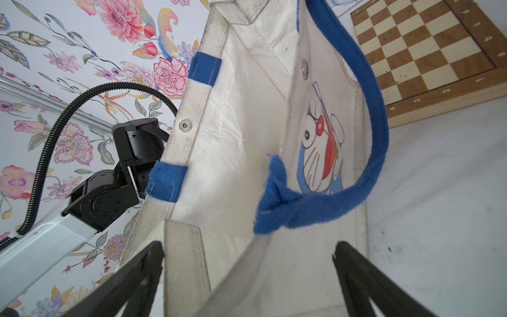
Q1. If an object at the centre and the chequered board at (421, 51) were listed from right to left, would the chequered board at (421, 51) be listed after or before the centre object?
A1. Before

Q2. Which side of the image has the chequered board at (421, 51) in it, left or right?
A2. Right

